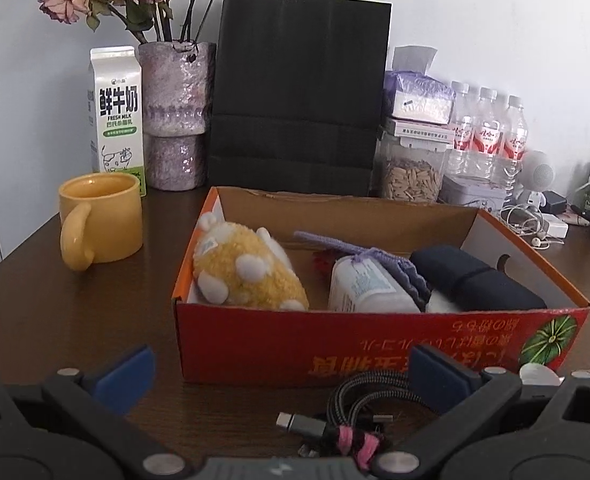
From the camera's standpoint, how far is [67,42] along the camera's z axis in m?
0.608

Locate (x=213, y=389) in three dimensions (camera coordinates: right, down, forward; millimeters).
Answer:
(-56, 104, 261)

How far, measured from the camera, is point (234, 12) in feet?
1.720

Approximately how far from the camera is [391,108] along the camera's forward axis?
0.560 metres

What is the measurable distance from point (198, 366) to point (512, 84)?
752mm

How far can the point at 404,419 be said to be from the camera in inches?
9.73

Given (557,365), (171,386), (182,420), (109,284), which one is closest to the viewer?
(182,420)

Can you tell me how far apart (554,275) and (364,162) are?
14.01 inches

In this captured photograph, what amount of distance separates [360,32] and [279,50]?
0.406 feet

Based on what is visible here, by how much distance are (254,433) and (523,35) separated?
81.0cm

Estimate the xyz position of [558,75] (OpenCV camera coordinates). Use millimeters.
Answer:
(550, -344, 650)

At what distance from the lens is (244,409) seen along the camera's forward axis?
248 millimetres

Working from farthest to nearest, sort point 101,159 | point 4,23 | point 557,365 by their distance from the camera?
1. point 4,23
2. point 101,159
3. point 557,365

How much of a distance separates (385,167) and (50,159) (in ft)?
2.151

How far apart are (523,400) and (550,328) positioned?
241mm

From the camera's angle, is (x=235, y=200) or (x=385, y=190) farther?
(x=385, y=190)

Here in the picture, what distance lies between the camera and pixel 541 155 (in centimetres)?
67.3

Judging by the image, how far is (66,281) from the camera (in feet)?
1.194

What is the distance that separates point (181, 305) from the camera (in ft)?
0.757

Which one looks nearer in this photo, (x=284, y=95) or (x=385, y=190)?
(x=284, y=95)

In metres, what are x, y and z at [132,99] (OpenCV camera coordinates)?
(-0.236, -0.206, 0.526)

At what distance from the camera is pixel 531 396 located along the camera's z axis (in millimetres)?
81

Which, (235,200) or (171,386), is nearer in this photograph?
(171,386)
